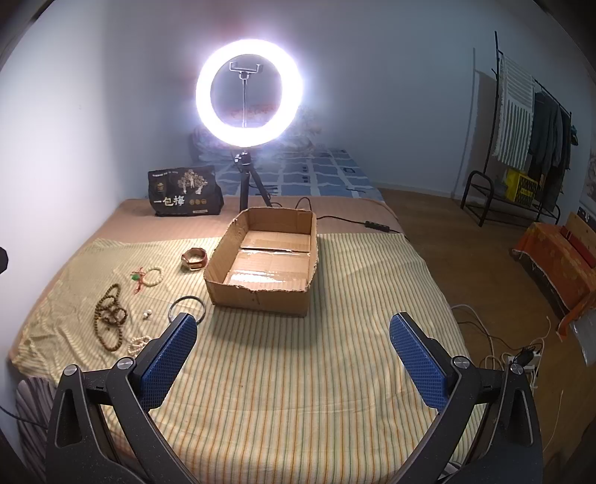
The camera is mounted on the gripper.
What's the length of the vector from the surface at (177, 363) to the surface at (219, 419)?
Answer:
About 20.9 centimeters apart.
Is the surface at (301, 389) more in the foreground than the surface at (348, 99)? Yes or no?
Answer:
Yes.
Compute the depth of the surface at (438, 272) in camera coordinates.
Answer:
I'd estimate 95.1 centimeters.
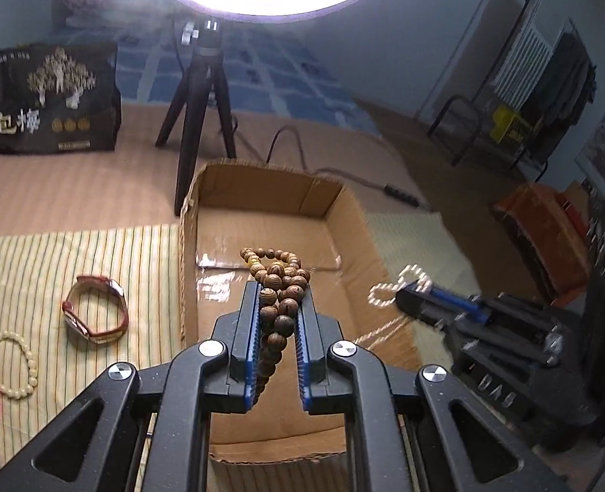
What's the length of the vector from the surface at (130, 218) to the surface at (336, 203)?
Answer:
About 22.9 centimeters apart.
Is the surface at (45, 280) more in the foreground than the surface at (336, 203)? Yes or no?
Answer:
Yes.
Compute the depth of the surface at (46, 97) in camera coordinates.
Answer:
I'd estimate 21.2 centimeters.
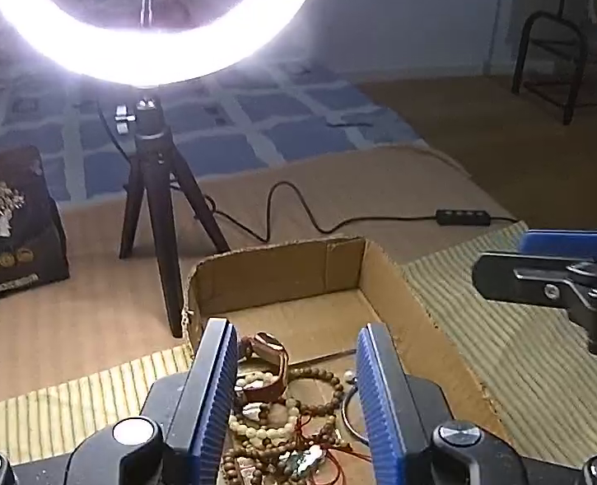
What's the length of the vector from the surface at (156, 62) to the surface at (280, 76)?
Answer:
About 71.1 centimeters apart.
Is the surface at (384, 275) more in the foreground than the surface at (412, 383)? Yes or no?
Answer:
No.
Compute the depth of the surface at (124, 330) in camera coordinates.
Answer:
I'd estimate 43.2 centimeters.
